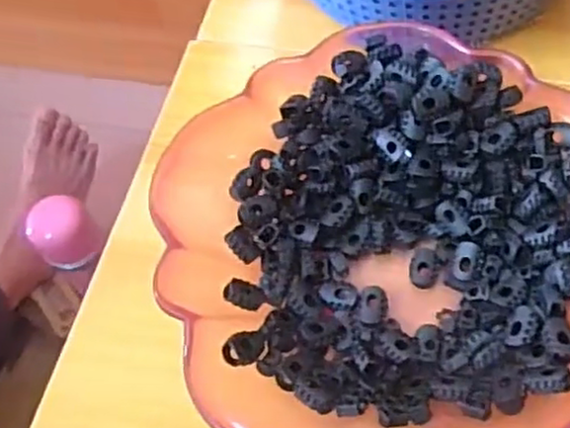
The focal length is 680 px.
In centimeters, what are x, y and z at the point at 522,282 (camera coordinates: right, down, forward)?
(12.7, 3.6, 35.1)

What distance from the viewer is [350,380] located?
34.5 centimetres

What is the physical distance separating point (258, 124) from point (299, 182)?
4.2 centimetres

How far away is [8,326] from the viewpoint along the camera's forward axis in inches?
34.57

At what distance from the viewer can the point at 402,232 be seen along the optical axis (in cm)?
38.9

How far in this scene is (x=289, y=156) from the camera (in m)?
0.406

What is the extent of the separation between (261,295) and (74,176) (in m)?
0.629

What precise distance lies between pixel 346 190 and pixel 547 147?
11.9 centimetres

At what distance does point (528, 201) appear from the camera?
1.188 ft

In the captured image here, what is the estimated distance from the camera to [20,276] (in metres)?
0.887

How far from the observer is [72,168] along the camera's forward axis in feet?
3.088

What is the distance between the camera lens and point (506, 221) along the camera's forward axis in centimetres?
36.8

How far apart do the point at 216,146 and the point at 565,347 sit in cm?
21.5

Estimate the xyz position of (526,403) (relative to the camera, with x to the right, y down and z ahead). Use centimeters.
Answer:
(11.5, 9.0, 31.5)

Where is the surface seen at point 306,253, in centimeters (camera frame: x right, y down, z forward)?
(1.4, 2.2, 39.1)

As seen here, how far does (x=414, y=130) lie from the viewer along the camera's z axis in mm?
384
